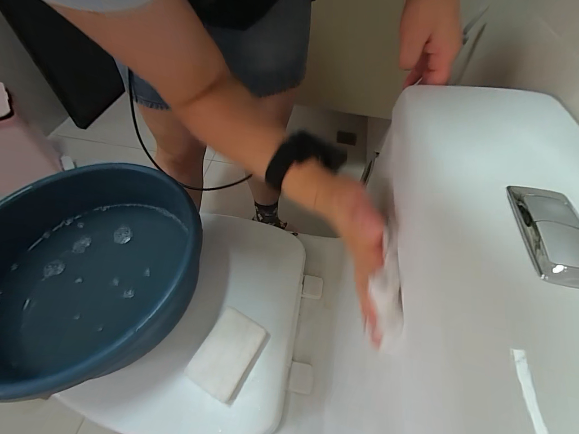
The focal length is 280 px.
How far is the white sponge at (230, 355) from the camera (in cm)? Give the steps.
Edge pixels: (252, 320), (204, 391)
Real span ≈ 11.6 cm
Span in pixels = √((252 − 204)² + (391 − 320)²) = 86 px
Depth = focal length × real span / span in pixels = 280 × 11.6 / 86 = 37.8 cm
